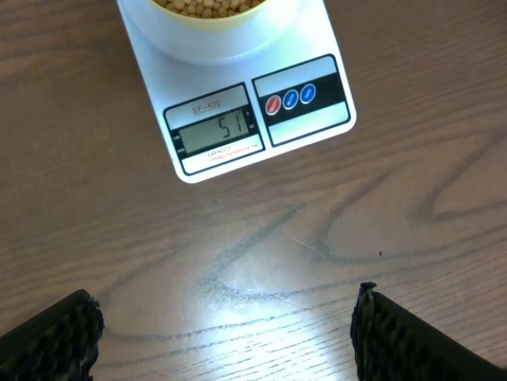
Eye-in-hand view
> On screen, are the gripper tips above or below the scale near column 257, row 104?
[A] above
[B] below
B
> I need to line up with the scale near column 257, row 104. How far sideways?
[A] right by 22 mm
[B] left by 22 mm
A
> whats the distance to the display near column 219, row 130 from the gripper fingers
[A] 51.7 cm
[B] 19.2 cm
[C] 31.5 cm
B
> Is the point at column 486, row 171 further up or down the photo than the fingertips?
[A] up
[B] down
A
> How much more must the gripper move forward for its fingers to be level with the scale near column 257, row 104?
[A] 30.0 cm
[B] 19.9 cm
B
